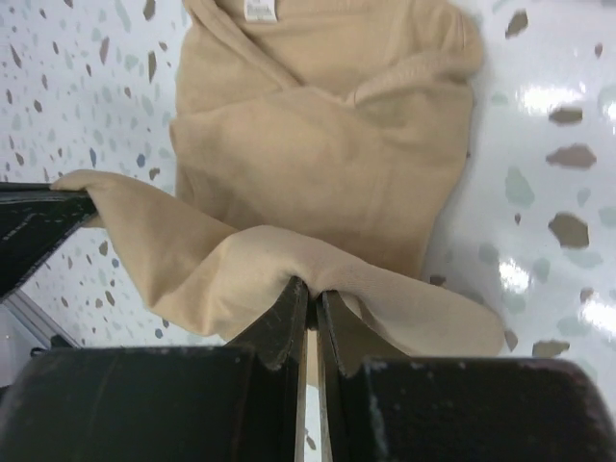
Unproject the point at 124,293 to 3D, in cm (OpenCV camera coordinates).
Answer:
(-23.0, 6.8, 45.3)

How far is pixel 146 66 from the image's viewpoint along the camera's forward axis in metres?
0.338

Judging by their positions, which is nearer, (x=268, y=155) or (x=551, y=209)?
(x=551, y=209)

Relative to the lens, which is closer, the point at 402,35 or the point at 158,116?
the point at 402,35

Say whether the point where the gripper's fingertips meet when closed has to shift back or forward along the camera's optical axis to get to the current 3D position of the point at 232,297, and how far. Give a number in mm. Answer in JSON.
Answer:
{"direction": "forward", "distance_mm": 28}

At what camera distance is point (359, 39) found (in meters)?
0.230

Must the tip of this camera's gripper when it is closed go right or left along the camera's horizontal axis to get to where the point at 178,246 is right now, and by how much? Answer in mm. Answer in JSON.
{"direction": "left", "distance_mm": 79}

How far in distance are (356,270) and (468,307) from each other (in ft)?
0.320

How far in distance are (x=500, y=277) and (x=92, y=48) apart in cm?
42.2

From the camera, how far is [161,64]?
1.075 feet

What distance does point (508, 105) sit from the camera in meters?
0.198

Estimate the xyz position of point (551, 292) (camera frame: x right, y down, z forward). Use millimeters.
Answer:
(131, 31, 208)

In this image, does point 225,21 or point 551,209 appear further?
point 225,21

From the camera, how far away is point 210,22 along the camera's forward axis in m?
0.262

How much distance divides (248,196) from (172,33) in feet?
0.510

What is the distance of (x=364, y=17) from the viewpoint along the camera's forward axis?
0.225m

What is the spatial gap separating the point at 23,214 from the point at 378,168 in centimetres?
21.0

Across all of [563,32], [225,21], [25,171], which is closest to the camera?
[563,32]

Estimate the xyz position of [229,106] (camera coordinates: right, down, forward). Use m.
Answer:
(-0.064, -0.097, 0.281)

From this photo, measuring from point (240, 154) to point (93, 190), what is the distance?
0.102 meters

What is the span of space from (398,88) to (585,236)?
0.409 ft

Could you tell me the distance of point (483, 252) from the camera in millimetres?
222

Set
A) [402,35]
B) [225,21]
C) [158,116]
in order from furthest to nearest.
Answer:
[158,116], [225,21], [402,35]

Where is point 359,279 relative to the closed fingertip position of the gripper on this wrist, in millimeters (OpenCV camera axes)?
(18, -2, -10)

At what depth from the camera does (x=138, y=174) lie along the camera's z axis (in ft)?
1.257

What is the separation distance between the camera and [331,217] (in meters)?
0.259

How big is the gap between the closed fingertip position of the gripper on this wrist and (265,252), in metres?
0.024
